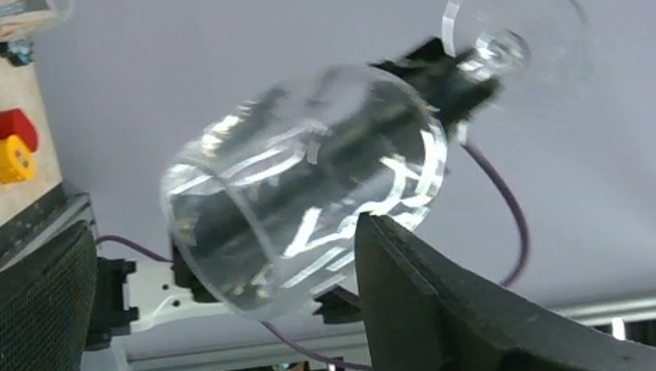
* **the spot at (495, 277) camera depth:** 95.1cm
* **the spot at (590, 318) → the spot at (79, 328) length:** 94.5cm
* **the spot at (531, 284) z distance from camera:** 95.9cm
* **the spot at (590, 318) depth from viewpoint:** 95.2cm
